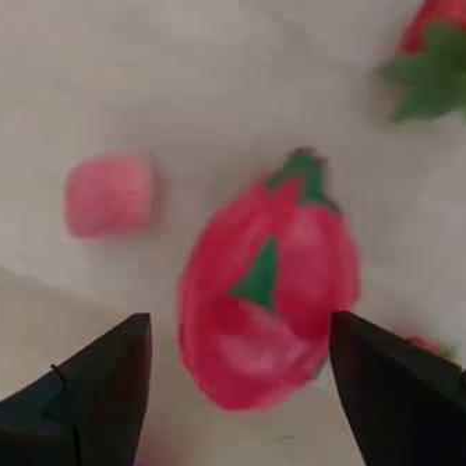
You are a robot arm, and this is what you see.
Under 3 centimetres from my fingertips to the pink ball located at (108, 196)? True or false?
False
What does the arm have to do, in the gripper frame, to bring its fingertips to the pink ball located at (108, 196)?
3.7 centimetres left, 2.5 centimetres up and 3.6 centimetres forward
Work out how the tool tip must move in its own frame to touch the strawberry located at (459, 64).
5.8 centimetres right, 6.1 centimetres up and 3.1 centimetres forward
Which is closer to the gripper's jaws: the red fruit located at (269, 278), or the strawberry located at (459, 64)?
The red fruit
